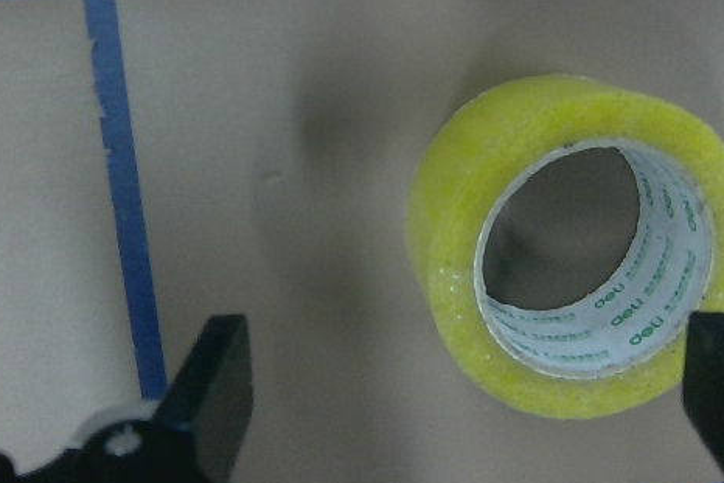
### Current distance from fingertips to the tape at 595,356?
112 mm

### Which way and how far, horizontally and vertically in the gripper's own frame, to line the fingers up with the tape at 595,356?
50 mm right; 50 mm down

